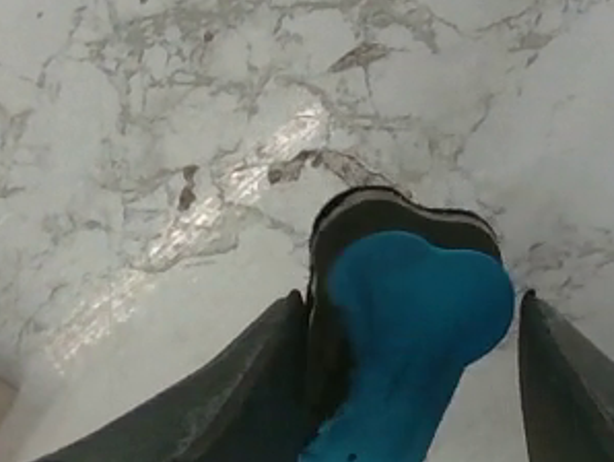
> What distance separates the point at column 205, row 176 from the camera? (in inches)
9.1 inches.
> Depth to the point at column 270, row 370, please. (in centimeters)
11.6 centimeters.
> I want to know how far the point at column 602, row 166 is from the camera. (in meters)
0.207 meters.
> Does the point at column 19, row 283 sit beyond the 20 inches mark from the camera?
No.
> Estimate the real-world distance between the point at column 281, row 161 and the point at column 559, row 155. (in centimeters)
7.6 centimeters.
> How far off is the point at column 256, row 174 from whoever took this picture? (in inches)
9.0 inches.
